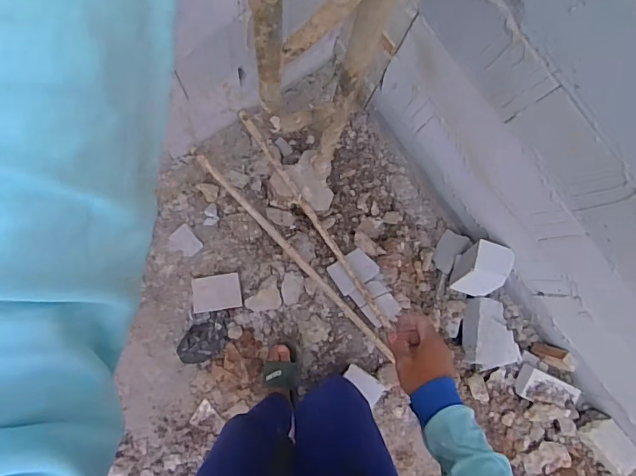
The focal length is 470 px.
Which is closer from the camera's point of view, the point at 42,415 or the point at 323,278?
the point at 42,415

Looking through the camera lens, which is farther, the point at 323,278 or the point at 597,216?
the point at 323,278

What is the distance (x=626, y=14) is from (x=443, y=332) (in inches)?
42.47

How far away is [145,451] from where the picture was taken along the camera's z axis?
1.324 metres

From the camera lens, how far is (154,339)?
1404 mm

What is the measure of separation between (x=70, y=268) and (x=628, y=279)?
1.138 meters

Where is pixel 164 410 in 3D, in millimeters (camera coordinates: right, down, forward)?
(-435, 491, 1358)

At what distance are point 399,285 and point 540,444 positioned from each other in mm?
703

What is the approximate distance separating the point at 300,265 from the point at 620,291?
82.8cm

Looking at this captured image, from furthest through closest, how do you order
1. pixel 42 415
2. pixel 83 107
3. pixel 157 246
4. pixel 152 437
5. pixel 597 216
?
1. pixel 157 246
2. pixel 152 437
3. pixel 597 216
4. pixel 42 415
5. pixel 83 107

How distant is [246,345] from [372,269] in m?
0.444

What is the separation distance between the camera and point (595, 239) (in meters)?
1.010

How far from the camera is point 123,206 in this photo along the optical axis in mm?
160

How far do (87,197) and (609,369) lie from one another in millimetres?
1570

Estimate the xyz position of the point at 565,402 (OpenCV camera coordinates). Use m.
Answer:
(0.801, 0.534, 1.505)

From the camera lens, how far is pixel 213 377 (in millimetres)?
1398

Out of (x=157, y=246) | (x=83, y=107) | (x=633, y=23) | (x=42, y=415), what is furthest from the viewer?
(x=157, y=246)

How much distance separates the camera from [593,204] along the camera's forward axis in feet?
3.085

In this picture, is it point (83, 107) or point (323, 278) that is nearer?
point (83, 107)

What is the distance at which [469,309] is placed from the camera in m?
1.497

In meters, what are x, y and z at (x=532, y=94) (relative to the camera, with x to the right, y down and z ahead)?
(0.407, -0.272, 0.883)

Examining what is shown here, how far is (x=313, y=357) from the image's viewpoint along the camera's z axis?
1433 mm

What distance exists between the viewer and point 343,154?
5.228 feet
